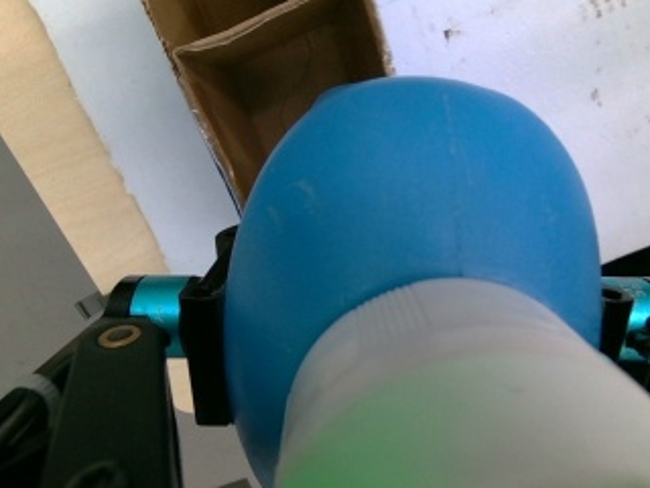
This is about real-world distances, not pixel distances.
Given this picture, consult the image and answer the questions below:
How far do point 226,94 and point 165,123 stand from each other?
0.109m

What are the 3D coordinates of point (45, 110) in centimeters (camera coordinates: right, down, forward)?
(-23.7, -11.3, 38.5)

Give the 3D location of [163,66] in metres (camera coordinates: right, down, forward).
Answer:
(-0.134, -0.148, 0.372)

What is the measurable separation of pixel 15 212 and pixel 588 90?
1.163 meters

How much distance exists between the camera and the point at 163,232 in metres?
0.413

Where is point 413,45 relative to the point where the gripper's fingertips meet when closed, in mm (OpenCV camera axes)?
(59, -173, 252)

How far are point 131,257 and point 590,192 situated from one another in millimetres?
436

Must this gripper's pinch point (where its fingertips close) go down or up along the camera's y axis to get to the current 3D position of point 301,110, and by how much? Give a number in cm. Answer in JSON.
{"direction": "up", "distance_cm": 12.1}

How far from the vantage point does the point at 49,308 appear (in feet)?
3.668

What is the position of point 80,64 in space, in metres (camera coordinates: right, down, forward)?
(-0.202, -0.149, 0.372)

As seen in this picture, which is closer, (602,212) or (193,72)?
(193,72)

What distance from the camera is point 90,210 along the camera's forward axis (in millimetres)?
408

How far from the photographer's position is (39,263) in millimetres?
1085

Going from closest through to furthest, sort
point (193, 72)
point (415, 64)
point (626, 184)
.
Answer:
point (193, 72)
point (415, 64)
point (626, 184)

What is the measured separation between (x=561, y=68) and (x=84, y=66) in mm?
404

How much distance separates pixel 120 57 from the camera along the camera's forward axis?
37.0cm

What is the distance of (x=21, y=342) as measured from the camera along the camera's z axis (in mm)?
1139

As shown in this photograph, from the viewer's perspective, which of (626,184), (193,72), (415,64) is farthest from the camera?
(626,184)

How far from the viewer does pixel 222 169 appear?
0.745 ft

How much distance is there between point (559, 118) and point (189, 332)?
0.394 m

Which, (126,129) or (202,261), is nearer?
(126,129)

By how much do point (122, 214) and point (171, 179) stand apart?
0.057 meters

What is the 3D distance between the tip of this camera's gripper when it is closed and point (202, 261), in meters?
0.335

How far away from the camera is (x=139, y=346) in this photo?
8.2cm

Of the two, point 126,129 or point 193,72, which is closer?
point 193,72

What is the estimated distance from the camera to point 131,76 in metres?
0.374

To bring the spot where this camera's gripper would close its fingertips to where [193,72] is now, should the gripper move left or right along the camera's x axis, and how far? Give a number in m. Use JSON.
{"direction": "left", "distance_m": 0.082}
